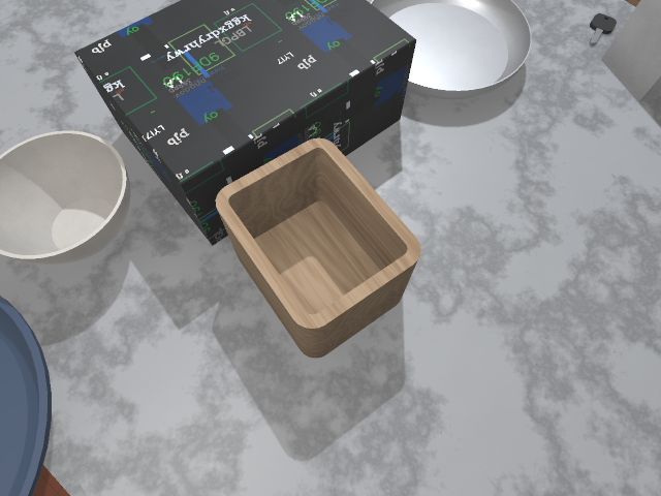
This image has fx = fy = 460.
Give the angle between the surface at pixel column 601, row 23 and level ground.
0°
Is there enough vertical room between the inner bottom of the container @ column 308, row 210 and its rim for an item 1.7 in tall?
yes
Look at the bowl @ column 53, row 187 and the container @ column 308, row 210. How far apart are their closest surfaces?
2.6 in
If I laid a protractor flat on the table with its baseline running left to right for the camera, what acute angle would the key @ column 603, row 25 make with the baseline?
56°
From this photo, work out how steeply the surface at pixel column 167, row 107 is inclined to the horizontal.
0°
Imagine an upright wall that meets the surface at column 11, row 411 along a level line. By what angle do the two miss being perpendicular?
0°
